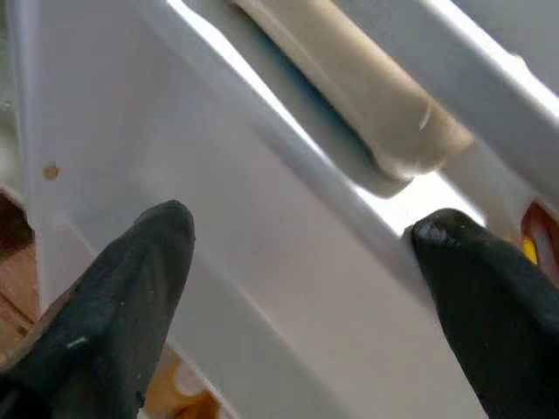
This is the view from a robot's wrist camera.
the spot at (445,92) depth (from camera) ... 7.0 cm.
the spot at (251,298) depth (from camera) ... 28.8 cm.
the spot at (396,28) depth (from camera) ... 7.0 cm.
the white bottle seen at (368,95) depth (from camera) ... 9.4 cm.
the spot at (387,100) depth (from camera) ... 9.1 cm.
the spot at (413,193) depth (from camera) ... 10.5 cm.
